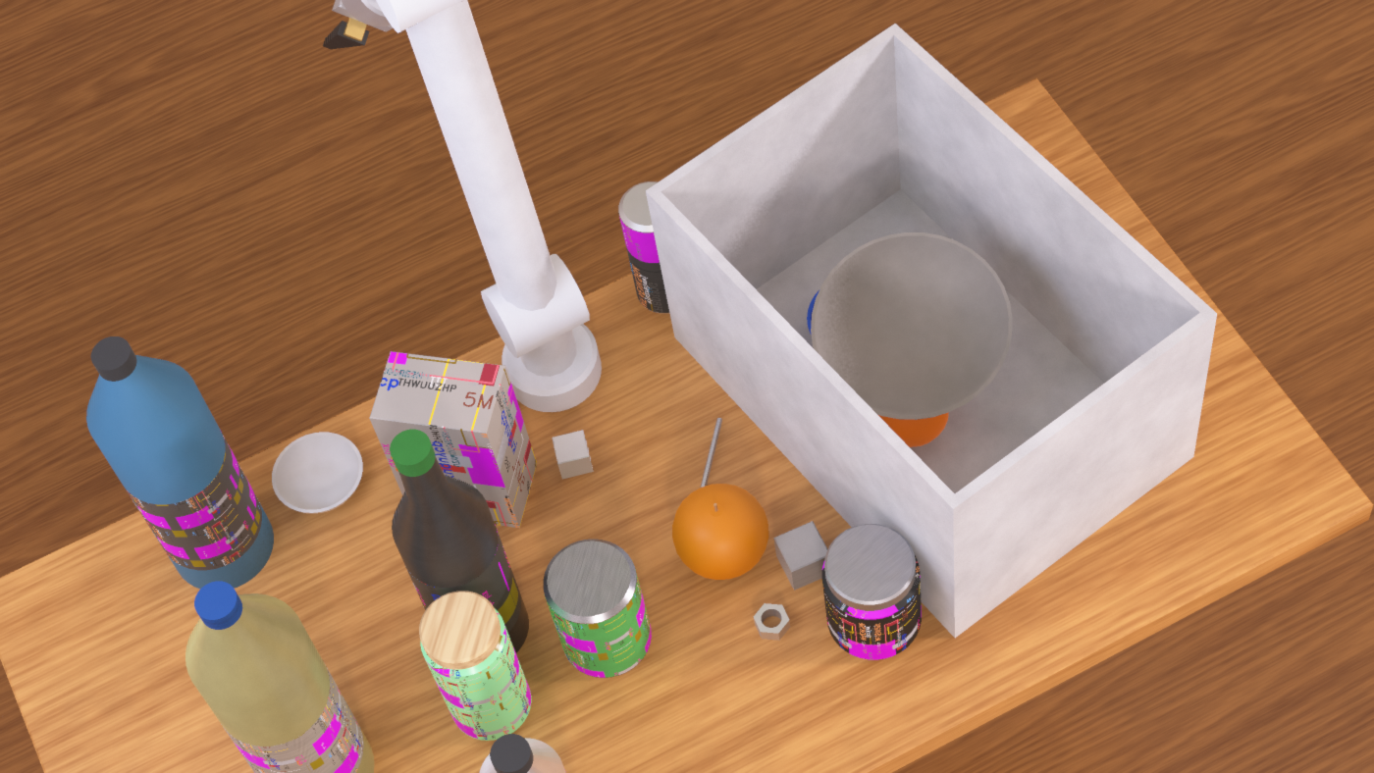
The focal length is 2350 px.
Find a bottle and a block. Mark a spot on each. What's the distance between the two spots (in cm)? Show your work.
Bottle: pixel (177, 466), depth ≈ 181.9 cm
Block: pixel (801, 554), depth ≈ 191.1 cm
Gap in the image plane ≈ 49.4 cm
Depth gap = 191.1 - 181.9 = 9.2 cm
Total distance = √(gap in the image plane² + depth gap²) = √(49.4² + 9.2²) = 50.2 cm
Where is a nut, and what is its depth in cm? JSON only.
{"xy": [769, 612], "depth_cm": 191.8}
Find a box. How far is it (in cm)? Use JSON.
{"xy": [460, 426], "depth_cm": 185.9}
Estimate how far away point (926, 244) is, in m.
1.951
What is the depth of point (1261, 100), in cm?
307.0
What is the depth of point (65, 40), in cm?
334.0
